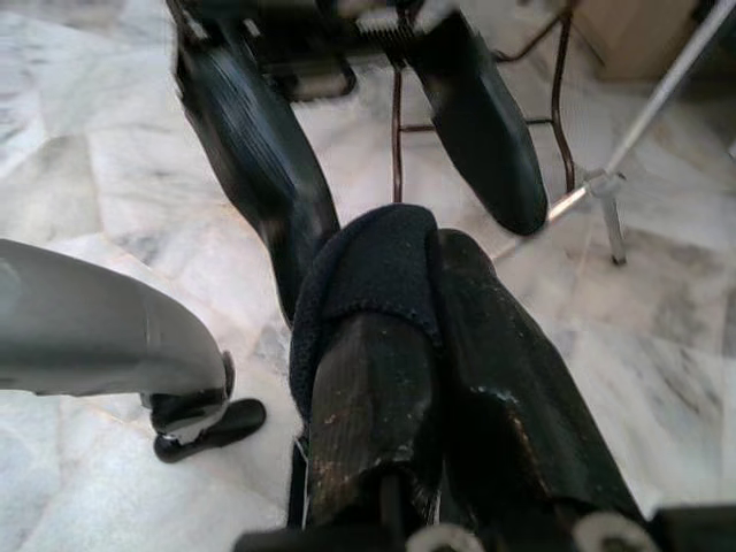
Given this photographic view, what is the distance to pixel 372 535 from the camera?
57 millimetres

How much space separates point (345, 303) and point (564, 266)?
1.062 metres

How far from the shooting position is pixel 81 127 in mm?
1086

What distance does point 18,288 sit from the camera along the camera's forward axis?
0.262 m

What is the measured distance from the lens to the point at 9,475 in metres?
0.709

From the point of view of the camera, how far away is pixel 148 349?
1.154 ft

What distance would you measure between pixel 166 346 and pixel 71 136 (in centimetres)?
95.3

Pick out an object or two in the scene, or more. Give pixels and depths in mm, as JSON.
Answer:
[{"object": "cloth", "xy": [375, 263], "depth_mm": 74}]

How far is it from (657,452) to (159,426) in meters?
0.852

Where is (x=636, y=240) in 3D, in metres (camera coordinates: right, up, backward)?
(0.622, 0.064, -1.095)

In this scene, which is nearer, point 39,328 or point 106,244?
point 39,328

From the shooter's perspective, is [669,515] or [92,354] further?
[92,354]

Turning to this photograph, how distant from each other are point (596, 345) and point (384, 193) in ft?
1.845

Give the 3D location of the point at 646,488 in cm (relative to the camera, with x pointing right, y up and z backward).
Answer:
(48.5, -39.1, -82.1)

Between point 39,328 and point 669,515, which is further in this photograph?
point 39,328

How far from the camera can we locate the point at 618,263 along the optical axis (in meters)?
1.055

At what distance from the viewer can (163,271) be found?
908 millimetres

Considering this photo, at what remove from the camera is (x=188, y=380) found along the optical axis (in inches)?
16.77
